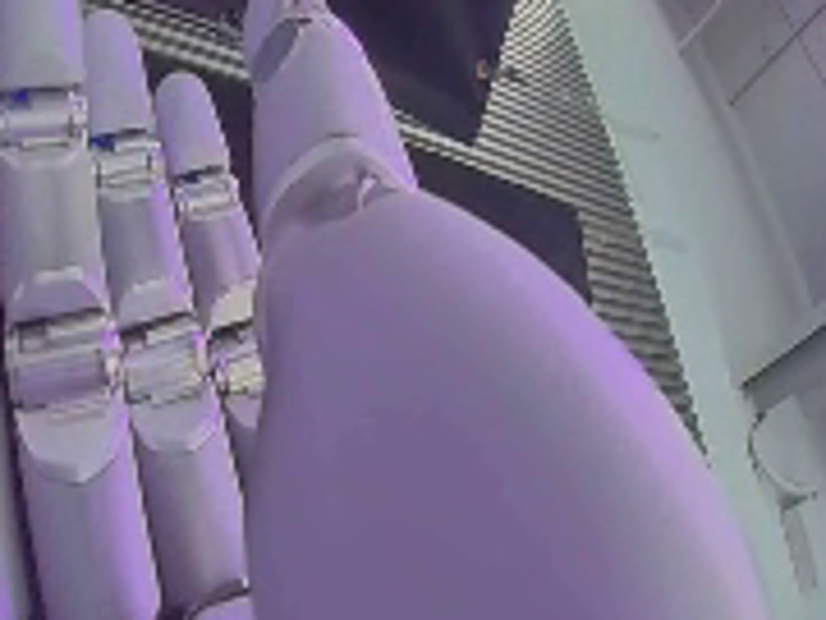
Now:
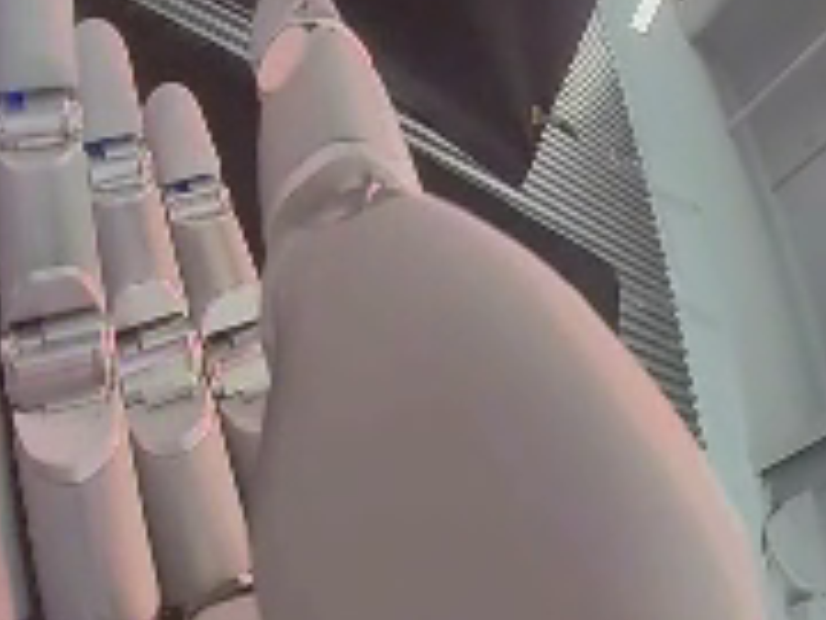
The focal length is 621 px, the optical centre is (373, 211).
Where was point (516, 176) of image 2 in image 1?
[468, 132]
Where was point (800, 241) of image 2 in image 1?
[761, 151]
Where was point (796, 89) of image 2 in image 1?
[743, 2]
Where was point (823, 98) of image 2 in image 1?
[771, 7]
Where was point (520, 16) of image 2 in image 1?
out of view
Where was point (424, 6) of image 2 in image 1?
out of view
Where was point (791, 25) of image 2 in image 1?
out of view
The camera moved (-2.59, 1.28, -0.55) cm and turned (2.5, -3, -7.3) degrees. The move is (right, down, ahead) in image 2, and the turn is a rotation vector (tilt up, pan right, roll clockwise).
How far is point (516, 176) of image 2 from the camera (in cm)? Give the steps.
In image 1: (468, 132)
Lens distortion: too large to triangulate
Depth ≈ 147.9 cm
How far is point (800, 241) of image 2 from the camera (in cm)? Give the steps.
In image 1: (761, 151)
Lens distortion: too large to triangulate
Depth ≈ 251.9 cm
